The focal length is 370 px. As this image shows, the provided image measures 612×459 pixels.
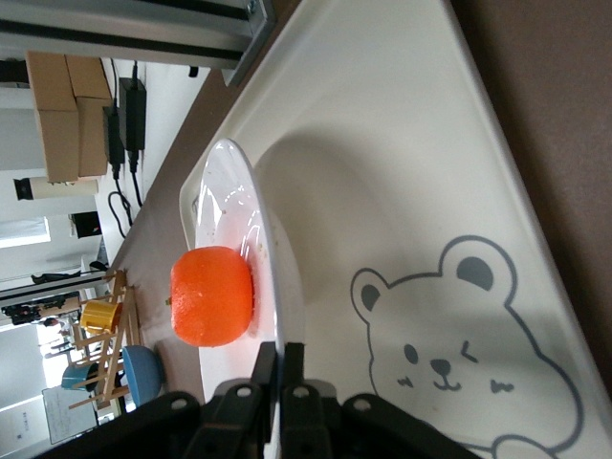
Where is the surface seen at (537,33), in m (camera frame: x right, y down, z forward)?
(0.081, -0.070, 0.130)

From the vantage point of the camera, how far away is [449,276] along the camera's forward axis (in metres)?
0.172

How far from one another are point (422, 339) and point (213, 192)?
169 millimetres

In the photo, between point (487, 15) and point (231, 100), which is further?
point (231, 100)

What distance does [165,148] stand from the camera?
51.0 centimetres

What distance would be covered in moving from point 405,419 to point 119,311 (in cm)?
92.3

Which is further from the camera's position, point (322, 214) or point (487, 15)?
point (322, 214)

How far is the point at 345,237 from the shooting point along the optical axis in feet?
0.742

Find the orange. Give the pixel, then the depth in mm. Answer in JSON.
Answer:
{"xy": [212, 295], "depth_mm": 237}

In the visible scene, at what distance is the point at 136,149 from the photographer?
0.615 metres

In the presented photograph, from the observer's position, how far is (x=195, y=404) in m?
0.112

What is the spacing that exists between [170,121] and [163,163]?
0.066 m

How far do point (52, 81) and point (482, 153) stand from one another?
0.863 meters

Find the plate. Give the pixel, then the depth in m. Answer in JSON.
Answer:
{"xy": [226, 206], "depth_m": 0.254}

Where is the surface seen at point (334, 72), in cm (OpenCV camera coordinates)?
(1.5, -9.1, 21.2)

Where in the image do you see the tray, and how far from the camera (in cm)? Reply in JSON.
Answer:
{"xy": [402, 143], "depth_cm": 18.2}

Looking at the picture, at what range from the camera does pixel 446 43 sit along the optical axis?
15.6cm

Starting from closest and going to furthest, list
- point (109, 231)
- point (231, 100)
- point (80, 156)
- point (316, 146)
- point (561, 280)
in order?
point (561, 280)
point (316, 146)
point (231, 100)
point (80, 156)
point (109, 231)

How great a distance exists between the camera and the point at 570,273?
133mm

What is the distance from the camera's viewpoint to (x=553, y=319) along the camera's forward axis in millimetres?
136
